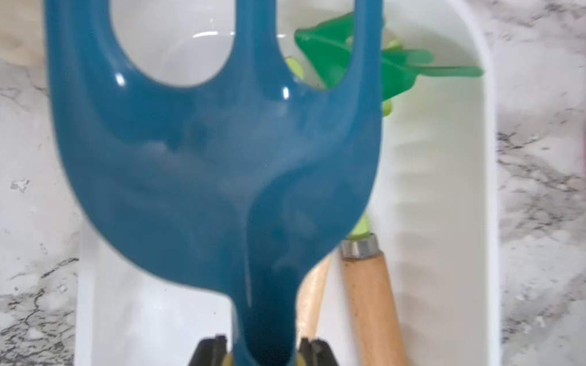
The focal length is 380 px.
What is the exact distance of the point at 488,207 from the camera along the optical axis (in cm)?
17.0

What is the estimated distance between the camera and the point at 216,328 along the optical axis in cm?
20.6

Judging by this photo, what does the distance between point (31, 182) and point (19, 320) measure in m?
0.06

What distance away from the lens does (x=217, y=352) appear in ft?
0.30

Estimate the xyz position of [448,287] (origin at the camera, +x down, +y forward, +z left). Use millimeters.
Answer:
(44, 191, -70)

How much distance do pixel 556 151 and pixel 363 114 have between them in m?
0.24

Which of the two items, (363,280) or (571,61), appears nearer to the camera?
(363,280)

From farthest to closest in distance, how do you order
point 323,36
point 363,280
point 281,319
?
point 363,280 → point 323,36 → point 281,319

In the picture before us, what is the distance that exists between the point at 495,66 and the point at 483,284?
146 mm

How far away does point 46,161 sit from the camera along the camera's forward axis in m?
0.18

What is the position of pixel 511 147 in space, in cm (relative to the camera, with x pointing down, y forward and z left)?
(-2.3, 25.7, -13.7)

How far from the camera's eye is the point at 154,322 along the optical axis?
0.20 m

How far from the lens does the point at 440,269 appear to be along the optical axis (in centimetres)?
19.6

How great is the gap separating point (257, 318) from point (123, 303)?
0.14 meters

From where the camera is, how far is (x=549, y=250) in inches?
10.50

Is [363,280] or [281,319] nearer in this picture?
[281,319]

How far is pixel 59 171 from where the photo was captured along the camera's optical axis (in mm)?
182

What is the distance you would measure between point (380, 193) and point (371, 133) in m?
0.14

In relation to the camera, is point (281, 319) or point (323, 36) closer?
point (281, 319)

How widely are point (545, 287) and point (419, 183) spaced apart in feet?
0.41

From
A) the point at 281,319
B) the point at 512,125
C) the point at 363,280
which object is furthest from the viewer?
the point at 512,125

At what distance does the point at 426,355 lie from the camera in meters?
0.20

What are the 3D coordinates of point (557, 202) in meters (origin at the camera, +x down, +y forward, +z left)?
(0.009, 0.268, -0.168)
